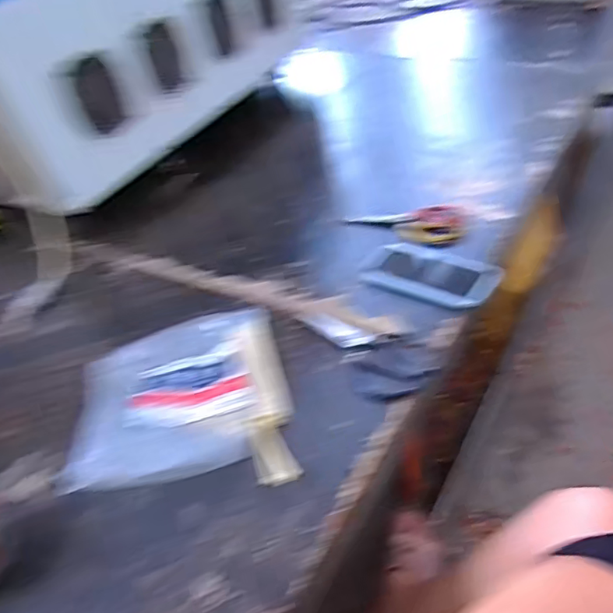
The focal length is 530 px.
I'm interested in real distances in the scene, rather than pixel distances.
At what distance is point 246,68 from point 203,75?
0.141 meters

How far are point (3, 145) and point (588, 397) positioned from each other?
44.18 inches

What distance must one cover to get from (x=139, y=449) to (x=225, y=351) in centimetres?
16.7

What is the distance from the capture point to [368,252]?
801 millimetres

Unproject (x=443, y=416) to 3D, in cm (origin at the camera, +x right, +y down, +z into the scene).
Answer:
(32.0, 25.8, 118.6)

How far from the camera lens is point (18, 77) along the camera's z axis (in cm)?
84.2

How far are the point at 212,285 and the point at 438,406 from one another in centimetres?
62.7

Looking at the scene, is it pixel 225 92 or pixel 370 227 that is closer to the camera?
pixel 370 227

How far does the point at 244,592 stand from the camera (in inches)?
18.08

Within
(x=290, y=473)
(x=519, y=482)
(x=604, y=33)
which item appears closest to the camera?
(x=290, y=473)

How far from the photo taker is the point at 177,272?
0.847m

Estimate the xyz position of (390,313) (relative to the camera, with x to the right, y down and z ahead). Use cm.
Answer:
(11.1, 1.1, 68.4)

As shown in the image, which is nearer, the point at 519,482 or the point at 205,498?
the point at 205,498

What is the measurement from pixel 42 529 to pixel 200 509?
152mm

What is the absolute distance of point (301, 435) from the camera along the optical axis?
0.568m

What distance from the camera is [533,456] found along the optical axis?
1.044 metres

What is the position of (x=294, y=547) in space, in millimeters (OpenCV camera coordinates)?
(-10, 222, 479)

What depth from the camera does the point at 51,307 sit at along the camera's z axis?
83.9 centimetres

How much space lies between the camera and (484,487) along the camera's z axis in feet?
3.258

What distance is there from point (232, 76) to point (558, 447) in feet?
3.346

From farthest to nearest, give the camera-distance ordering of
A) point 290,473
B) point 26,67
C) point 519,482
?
point 519,482, point 26,67, point 290,473

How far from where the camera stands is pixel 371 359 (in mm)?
617
